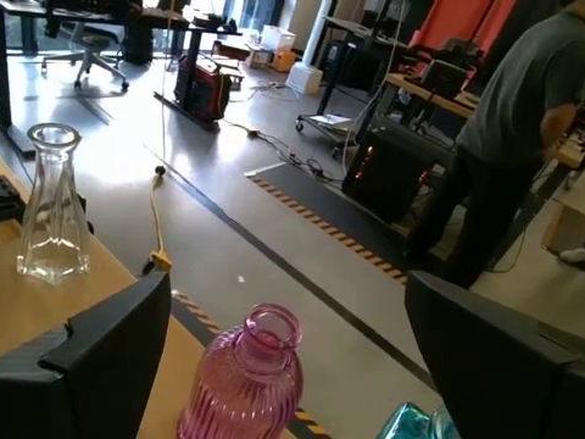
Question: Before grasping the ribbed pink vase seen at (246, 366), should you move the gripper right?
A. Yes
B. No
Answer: B

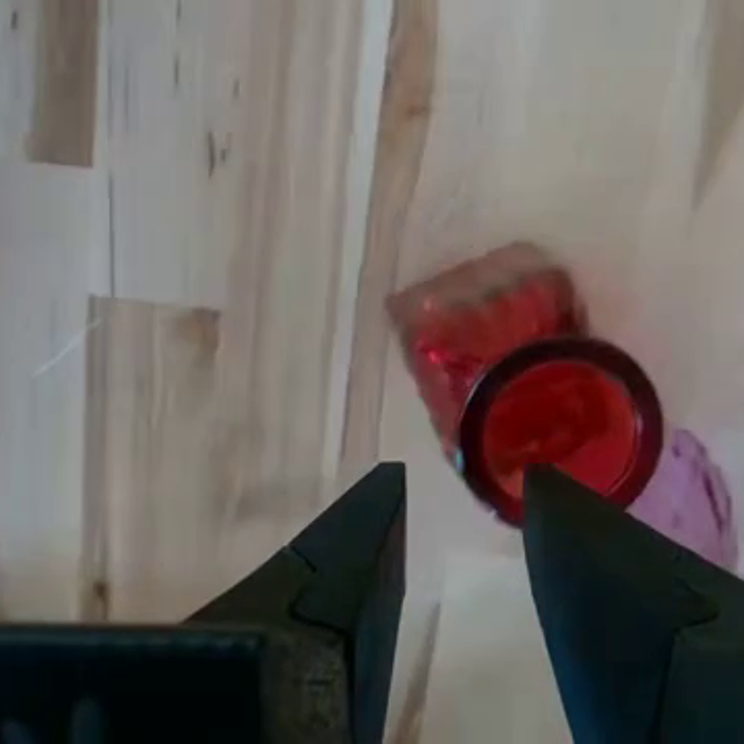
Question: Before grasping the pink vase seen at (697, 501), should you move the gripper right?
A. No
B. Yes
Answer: B

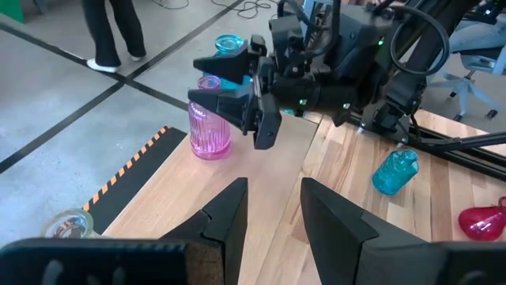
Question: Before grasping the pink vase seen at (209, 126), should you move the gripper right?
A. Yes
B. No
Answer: B

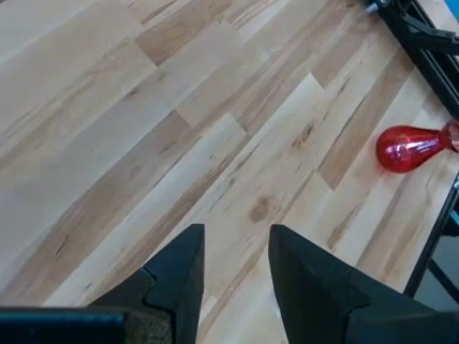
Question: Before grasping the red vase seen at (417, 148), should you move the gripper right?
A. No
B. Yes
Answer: B

